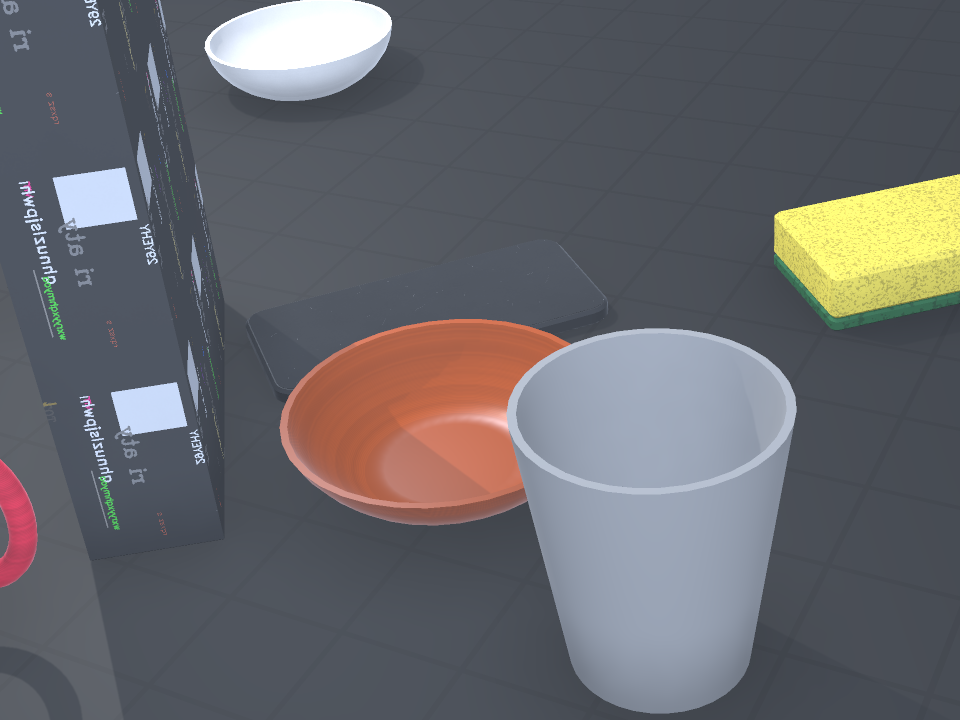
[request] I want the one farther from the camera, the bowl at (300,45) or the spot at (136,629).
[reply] The bowl at (300,45) sits farther back.
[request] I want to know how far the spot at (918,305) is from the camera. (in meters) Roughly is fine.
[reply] Its depth is about 0.69 metres.
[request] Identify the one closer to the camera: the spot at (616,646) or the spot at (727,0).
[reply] The spot at (616,646) is nearer the lens.
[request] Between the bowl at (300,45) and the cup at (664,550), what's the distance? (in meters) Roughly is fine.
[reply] roughly 0.64 metres
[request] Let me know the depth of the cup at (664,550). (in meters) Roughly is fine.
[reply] Somewhere near 0.46 metres.
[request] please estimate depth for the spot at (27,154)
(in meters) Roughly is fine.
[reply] Its depth is about 0.51 metres.
